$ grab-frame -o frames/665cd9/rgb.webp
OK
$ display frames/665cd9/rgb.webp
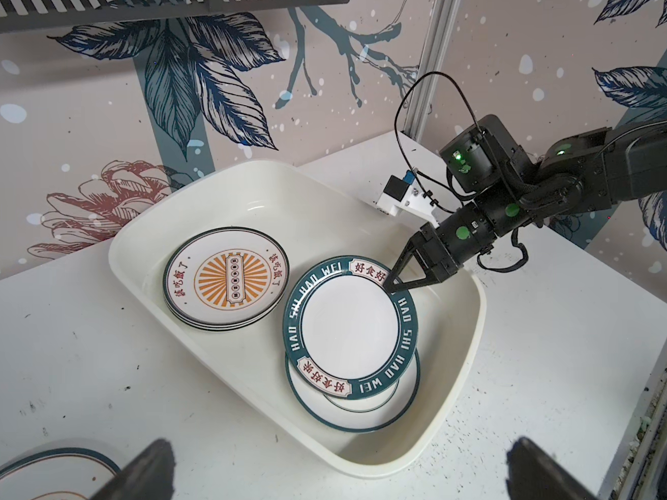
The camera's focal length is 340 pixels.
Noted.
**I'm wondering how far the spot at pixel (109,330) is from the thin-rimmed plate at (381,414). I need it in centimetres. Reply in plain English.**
The distance from the thin-rimmed plate at (381,414) to the spot at pixel (109,330) is 37.8 cm.

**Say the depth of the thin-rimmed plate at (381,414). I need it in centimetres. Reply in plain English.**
The distance between the lens and the thin-rimmed plate at (381,414) is 42.4 cm.

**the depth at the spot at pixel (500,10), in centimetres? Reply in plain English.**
From the lens, the spot at pixel (500,10) is about 69.9 cm away.

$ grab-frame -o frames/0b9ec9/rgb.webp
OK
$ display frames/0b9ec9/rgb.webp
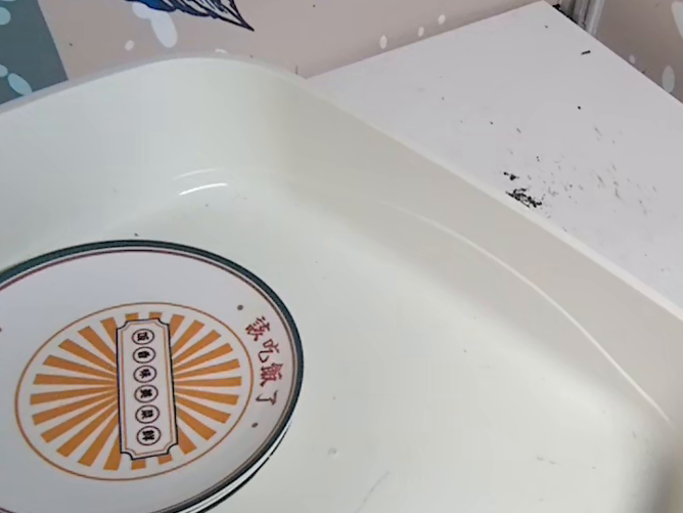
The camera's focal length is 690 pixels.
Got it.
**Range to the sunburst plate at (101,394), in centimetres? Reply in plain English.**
The depth of the sunburst plate at (101,394) is 44.2 cm.

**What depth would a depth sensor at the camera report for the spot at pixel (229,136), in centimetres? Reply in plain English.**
The spot at pixel (229,136) appears at a camera distance of 55.1 cm.

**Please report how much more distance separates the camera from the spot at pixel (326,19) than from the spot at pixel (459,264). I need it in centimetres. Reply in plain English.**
Taking the spot at pixel (459,264) as the reference, the spot at pixel (326,19) is farther away by 19.8 cm.

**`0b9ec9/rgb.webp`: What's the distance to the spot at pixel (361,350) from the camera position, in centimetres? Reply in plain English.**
In camera coordinates, the spot at pixel (361,350) has a depth of 48.1 cm.

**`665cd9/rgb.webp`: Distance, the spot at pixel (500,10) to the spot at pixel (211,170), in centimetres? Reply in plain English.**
Measured in 3D, the distance from the spot at pixel (500,10) to the spot at pixel (211,170) is 65.0 cm.

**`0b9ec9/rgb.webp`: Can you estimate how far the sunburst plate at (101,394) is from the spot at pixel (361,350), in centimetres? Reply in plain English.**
Measured in 3D, the distance from the spot at pixel (361,350) to the sunburst plate at (101,394) is 14.4 cm.

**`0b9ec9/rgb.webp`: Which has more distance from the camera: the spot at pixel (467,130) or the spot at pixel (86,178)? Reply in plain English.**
Ranking the spot at pixel (86,178) and the spot at pixel (467,130) by depth, the farther comes out as the spot at pixel (467,130).

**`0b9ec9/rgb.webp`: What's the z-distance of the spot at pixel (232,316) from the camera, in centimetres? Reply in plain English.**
The z-distance from the camera to the spot at pixel (232,316) is 47.5 cm.

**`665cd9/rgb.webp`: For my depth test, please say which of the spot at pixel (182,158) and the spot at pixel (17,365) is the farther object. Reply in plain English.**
Between the spot at pixel (182,158) and the spot at pixel (17,365), the object deeper in the scene is the spot at pixel (182,158).

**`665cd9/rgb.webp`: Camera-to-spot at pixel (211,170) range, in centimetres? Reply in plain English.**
The spot at pixel (211,170) is at a depth of 65.6 cm.

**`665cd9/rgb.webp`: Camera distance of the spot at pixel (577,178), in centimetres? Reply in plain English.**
The z-distance from the camera to the spot at pixel (577,178) is 33.4 cm.

